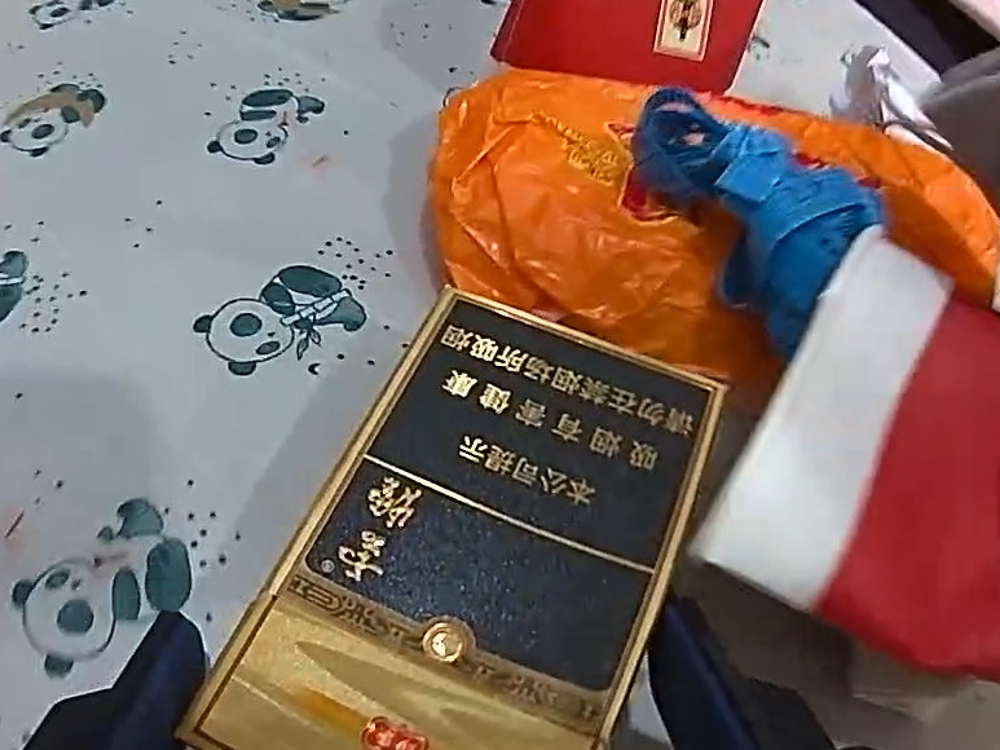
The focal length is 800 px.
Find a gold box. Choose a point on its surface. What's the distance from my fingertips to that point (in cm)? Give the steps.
Where the fingertips would meet: pixel (418, 612), depth ≈ 13.1 cm
Gold box: pixel (427, 671), depth ≈ 10.7 cm
Forward = object depth - fingertip depth = 10.7 - 13.1 = -2.4 cm
Right of the fingertips ≈ 0.1 cm
Down from the fingertips ≈ 0.2 cm
Straight-line distance = √(forward² + right² + down²) = √((-2.4)² + 0.1² + 0.2²) = 2.4 cm
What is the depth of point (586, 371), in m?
0.133
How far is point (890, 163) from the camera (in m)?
0.167
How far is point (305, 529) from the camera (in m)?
0.119
